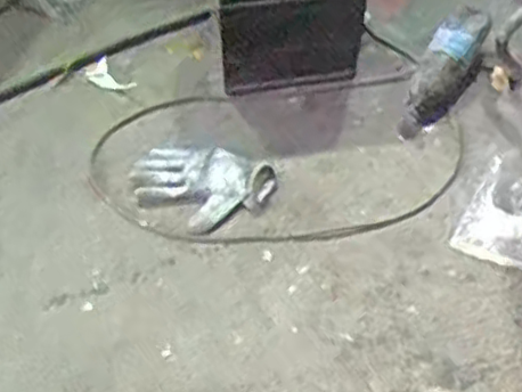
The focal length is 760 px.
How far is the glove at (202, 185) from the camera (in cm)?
112.3
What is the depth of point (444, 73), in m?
1.17
